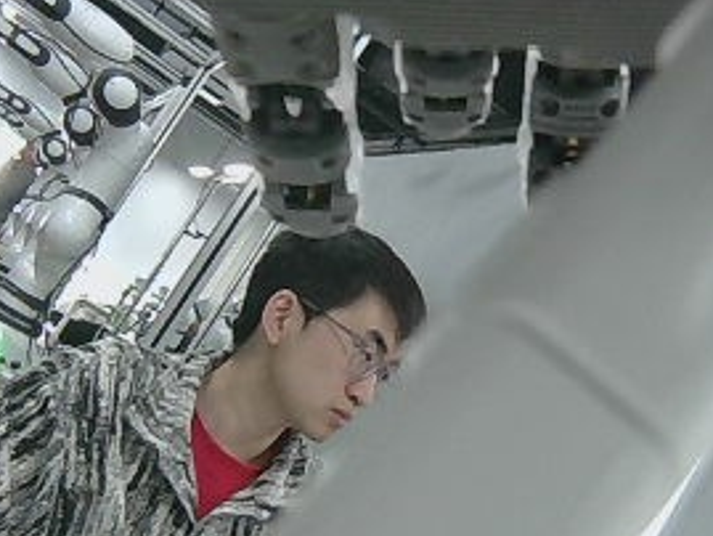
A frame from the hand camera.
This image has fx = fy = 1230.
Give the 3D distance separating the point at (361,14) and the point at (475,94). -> The direct distance between the point at (361,14) and the point at (475,94) works out to 2.1 in.
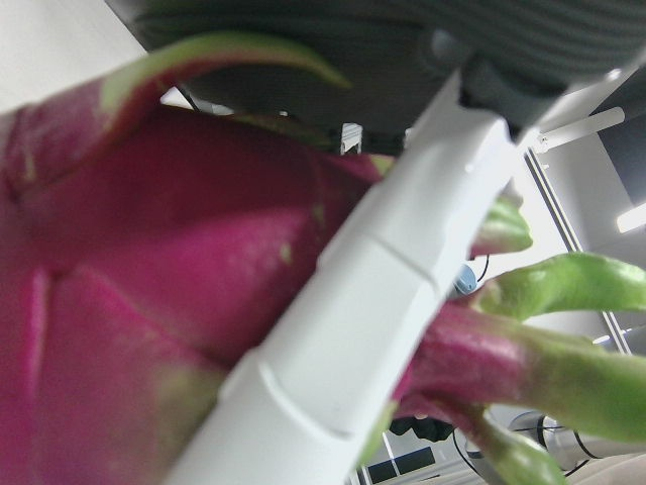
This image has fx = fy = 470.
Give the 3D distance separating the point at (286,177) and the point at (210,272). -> The direct distance between the point at (286,177) and the point at (210,272) works out to 0.9 in.
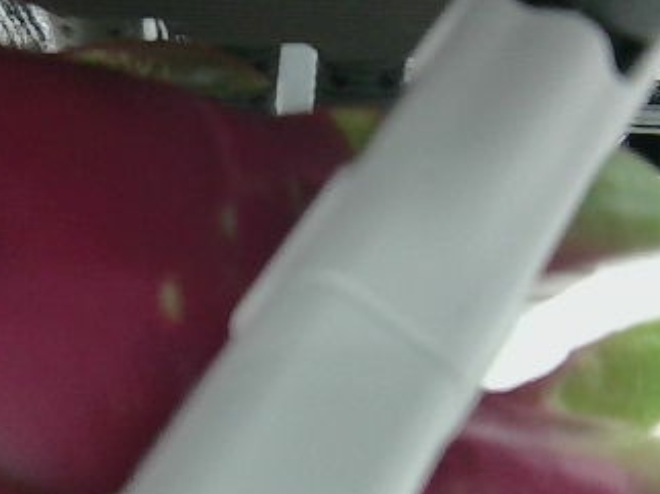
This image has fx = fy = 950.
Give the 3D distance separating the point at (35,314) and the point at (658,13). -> The direct distance between the point at (35,314) and the point at (658,13) works out to 2.4 in.
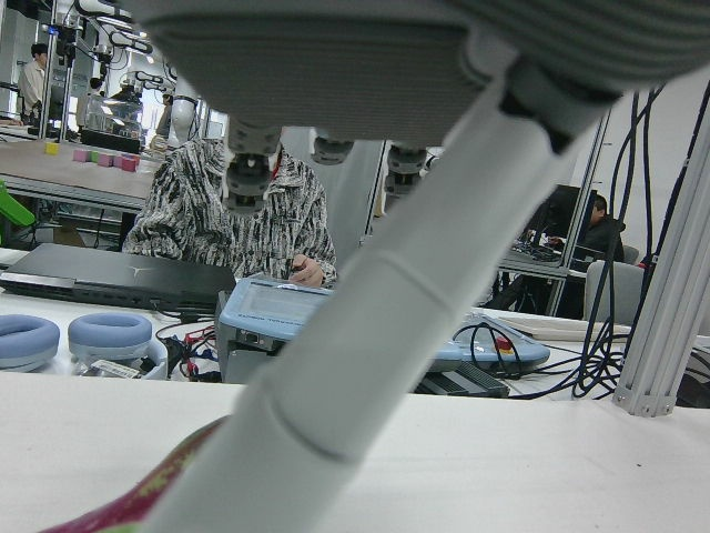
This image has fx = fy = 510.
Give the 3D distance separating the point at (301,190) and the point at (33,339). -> The direct distance between the point at (301,190) and the point at (33,339) works out to 38.8 in.
